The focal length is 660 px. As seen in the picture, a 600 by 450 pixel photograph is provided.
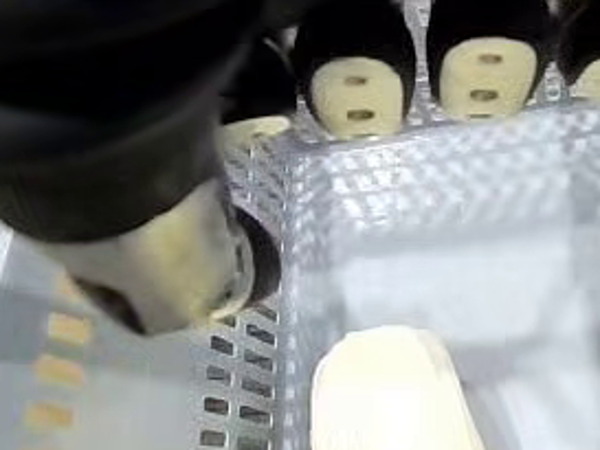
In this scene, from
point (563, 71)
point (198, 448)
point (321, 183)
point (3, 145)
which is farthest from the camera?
point (321, 183)

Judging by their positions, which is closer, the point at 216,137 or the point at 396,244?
the point at 216,137

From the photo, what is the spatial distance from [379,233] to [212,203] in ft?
1.058

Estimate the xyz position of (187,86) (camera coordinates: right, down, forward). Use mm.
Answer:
(-11, -13, 63)

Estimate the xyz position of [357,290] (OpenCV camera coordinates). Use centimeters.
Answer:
(3.4, 3.7, 39.1)

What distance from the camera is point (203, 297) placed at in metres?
0.102

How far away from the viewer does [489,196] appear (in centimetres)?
38.7

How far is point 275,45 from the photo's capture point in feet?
0.299

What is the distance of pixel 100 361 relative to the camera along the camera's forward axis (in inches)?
9.88

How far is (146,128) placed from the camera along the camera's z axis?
64 millimetres

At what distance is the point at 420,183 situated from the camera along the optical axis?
406 millimetres

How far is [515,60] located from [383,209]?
327 millimetres

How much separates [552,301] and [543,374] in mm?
38

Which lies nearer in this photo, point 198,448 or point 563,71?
point 563,71

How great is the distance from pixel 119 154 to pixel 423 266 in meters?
0.333

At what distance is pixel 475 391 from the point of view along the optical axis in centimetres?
34.7

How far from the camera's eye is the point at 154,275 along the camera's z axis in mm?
90

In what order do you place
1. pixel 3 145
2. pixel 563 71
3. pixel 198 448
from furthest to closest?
pixel 198 448, pixel 563 71, pixel 3 145

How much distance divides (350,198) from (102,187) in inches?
13.83

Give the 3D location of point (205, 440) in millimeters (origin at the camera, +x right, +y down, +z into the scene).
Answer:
(-40, 92, 306)

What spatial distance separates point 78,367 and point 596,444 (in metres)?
0.235

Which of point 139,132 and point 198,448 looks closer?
point 139,132

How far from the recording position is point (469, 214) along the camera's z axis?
1.270 ft
